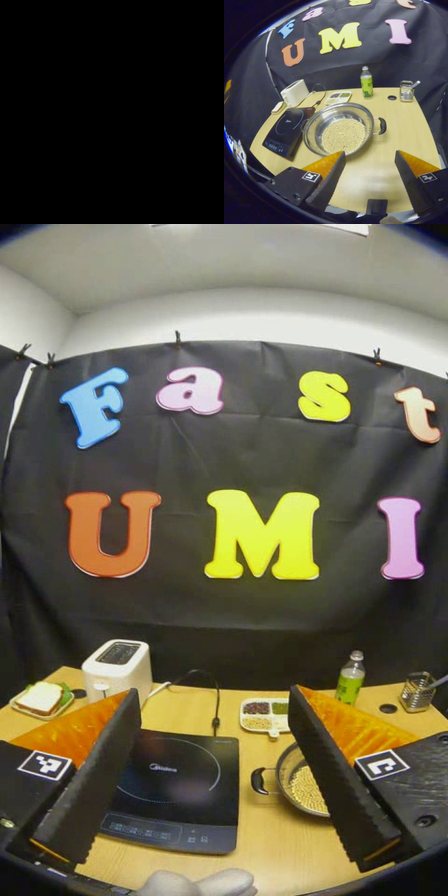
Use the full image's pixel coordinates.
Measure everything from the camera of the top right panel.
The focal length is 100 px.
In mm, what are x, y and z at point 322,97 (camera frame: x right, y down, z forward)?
(-110, -128, 755)

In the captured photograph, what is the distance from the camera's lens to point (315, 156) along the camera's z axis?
1.140ft

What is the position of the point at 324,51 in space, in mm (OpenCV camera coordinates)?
(-149, -552, 687)

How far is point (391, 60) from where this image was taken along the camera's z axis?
1.830 feet

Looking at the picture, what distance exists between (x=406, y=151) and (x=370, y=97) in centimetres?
40.3

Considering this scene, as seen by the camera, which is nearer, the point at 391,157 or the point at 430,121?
the point at 391,157

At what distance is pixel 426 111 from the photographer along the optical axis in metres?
0.680

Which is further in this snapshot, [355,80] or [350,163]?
[355,80]

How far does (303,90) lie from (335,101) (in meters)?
0.357

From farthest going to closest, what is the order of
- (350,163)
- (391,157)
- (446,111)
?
(446,111) → (350,163) → (391,157)

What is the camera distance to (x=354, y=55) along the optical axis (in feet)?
2.113

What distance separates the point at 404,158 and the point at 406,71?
2.507ft

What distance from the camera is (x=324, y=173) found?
0.086 meters

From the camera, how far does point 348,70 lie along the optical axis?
28.97 inches

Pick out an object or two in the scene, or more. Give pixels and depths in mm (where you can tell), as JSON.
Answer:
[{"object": "pot", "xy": [339, 127], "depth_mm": 417}, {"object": "wire holder", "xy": [407, 91]}, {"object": "induction cooktop", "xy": [286, 130], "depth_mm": 447}, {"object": "divided dish", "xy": [337, 97], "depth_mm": 645}, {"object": "toaster", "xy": [294, 93], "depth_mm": 705}, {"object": "wooden table", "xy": [410, 130], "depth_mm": 294}]

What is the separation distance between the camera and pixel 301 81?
0.776 metres

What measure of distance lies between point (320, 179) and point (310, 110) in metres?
0.487

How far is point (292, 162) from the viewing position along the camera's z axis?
13.74 inches
